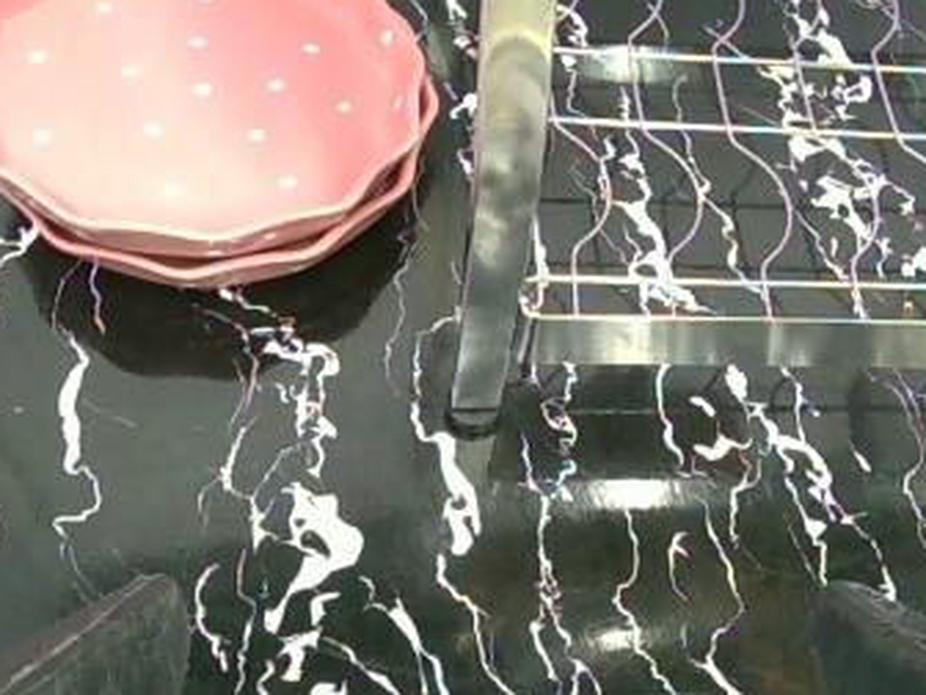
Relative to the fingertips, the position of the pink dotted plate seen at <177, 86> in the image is higher.
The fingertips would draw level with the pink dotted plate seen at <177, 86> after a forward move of 34 centimeters.
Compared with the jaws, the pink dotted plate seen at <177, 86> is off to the left.
